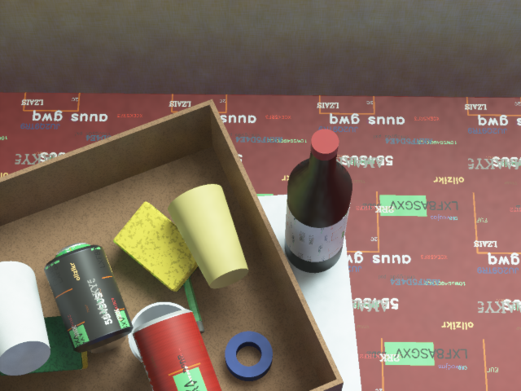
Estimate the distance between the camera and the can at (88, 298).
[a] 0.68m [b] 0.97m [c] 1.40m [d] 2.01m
[c] 1.40m

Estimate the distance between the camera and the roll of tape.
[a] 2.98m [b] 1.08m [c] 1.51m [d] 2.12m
[c] 1.51m

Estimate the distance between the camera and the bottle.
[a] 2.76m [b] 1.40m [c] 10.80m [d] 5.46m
[b] 1.40m

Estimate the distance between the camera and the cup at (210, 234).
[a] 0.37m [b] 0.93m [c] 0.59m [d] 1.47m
[d] 1.47m

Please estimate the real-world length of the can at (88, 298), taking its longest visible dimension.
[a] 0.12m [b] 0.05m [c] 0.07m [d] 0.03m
[a] 0.12m

